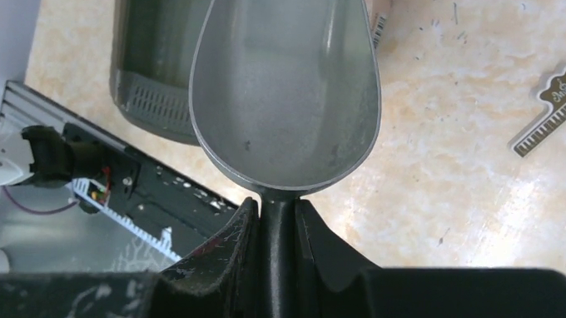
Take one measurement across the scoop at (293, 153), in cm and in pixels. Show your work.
Real span ~ 6.4 cm
Endpoints: (206, 153), (368, 153)
Span in the image = 368 - 206 = 162 px
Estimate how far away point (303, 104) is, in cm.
17.0
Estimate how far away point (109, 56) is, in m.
0.629
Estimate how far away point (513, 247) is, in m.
0.391
